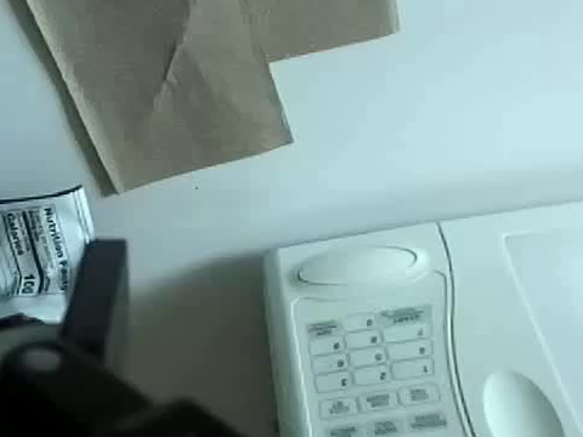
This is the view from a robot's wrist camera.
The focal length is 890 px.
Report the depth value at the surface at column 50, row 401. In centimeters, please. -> 10.4 centimeters
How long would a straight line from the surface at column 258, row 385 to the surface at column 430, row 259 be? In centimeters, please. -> 17.6 centimeters
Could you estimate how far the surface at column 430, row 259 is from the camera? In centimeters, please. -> 50.6 centimeters
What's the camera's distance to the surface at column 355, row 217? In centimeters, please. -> 53.6 centimeters
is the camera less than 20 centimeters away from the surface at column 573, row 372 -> nope
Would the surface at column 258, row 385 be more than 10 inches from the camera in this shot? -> yep
